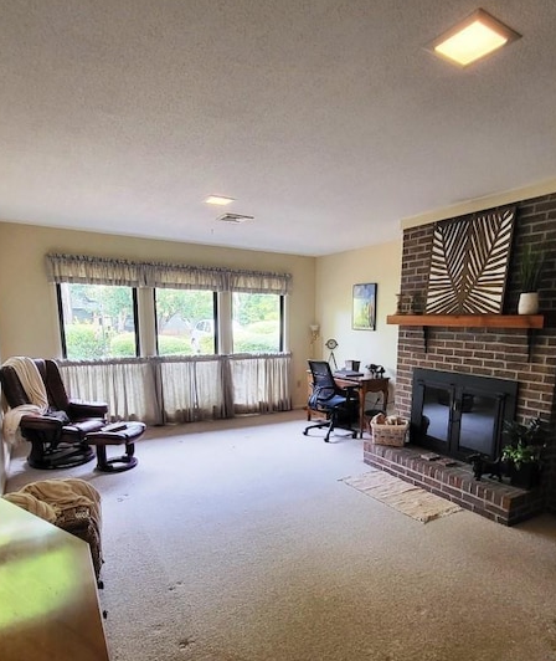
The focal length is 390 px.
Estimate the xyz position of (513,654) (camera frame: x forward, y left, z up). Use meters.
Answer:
(1.59, -1.03, -1.41)

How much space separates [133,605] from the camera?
1967 millimetres

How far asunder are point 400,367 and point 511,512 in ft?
5.52

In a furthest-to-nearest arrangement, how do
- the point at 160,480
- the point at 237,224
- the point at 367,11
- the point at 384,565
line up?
the point at 237,224, the point at 160,480, the point at 384,565, the point at 367,11

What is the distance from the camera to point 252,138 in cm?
218

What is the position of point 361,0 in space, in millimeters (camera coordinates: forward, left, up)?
(1194, -262, 1003)

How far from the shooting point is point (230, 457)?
13.4 feet

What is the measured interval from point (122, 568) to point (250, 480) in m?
1.38

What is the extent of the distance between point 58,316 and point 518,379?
4880 mm

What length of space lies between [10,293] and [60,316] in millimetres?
525

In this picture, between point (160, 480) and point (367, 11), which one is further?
point (160, 480)

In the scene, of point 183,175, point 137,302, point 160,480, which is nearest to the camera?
point 183,175

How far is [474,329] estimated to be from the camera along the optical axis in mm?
3253

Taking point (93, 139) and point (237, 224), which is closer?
point (93, 139)

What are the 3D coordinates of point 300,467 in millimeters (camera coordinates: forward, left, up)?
(3773, -242, -1355)

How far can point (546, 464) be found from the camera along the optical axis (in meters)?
2.80

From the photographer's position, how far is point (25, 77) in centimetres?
170

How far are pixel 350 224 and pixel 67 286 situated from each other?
3419 millimetres

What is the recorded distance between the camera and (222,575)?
2.17 m

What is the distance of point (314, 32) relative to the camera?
1.34 metres

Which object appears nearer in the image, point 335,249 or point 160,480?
point 160,480

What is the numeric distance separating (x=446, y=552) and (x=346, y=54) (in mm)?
2685

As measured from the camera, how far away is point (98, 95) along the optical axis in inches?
71.5
